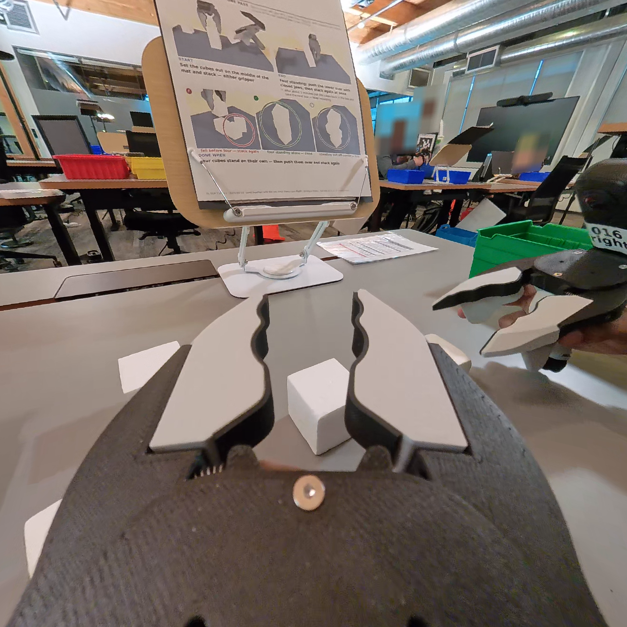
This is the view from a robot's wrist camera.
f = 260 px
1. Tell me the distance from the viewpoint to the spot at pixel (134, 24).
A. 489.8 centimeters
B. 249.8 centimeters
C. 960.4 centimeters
A.
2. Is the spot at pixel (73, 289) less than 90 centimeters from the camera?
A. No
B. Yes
B.
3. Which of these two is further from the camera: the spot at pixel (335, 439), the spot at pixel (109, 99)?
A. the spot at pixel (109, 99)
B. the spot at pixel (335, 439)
A.
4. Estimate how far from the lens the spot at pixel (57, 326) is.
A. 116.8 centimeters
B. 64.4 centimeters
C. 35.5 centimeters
C.
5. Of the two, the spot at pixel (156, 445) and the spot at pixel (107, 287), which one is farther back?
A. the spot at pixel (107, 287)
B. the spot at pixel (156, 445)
A.
